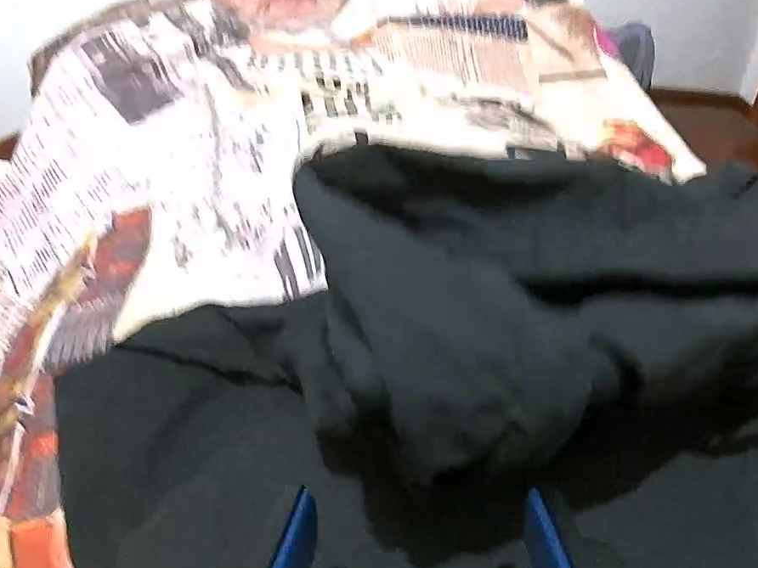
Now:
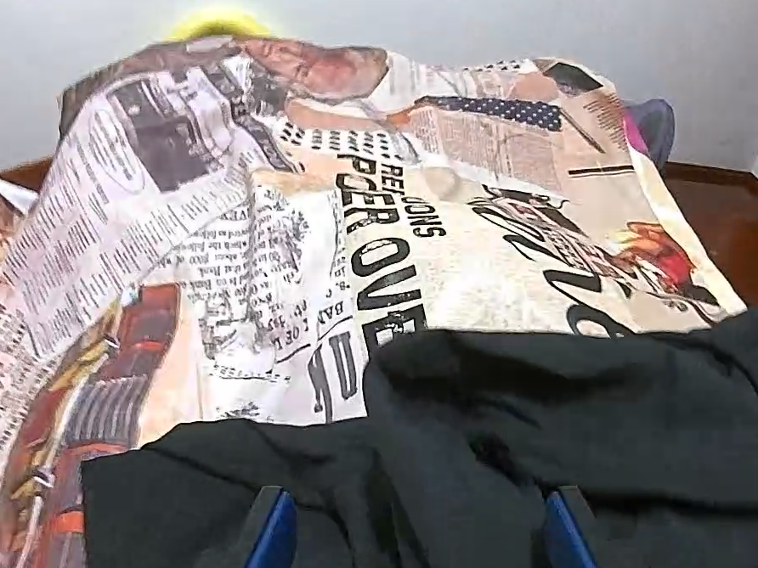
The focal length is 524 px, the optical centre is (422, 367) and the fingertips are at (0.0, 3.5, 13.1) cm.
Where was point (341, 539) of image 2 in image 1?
[301, 408]
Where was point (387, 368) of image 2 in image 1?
[322, 176]
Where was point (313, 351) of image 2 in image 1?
[279, 244]
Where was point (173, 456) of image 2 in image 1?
[141, 349]
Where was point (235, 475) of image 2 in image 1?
[200, 359]
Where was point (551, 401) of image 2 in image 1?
[490, 204]
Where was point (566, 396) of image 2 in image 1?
[505, 198]
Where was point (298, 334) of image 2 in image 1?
[264, 232]
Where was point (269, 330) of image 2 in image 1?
[237, 233]
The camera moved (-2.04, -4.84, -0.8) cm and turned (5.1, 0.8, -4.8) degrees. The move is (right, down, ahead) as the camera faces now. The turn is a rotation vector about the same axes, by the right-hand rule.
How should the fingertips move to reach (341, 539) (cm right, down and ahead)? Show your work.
Match in image 1: (301, 408)
Lens distortion: too large to triangulate
Estimated depth ≈ 24.1 cm
Right of the camera ≈ -3.9 cm
Down from the camera ≈ 8.3 cm
Offset = (right, down, depth) - fingertips = (-3.9, 8.3, 24.1) - (0.0, 3.5, 13.1) = (-3.9, 4.8, 11.0) cm
If I closed now, would that point be between the fingertips? no
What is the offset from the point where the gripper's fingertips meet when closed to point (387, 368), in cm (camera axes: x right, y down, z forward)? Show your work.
Match in image 1: (322, 176)
Lens distortion: small
Without the rotation = (322, 176) rotated by (-5.1, -0.8, 4.8) degrees = (331, 219)
Shift in y = 219 - 368 = -149 px
Pixels from centre = 219 - 367 = -148 px
Depth = (focal length · move down - pixels from centre · move ahead) / shift = (524 · (-4.84) - (-148) · (-0.8)) / (-149) = (-2536.16 - 118.4) / (-149) = -2654.56 / (-149) = 17.8 cm
Right of the camera = (x - centre x) · depth / focal length = (387 - 422) · 17.8 / 524 = -1.2 cm
Down from the camera = (y - centre y) · depth / focal length = (368 - 367) · 17.8 / 524 = 0.0 cm
Offset = (right, down, depth) - fingertips = (-1.2, 0.0, 17.8) - (0.0, 3.5, 13.1) = (-1.2, -3.5, 4.7) cm
If I closed now, would that point be between the fingertips? no
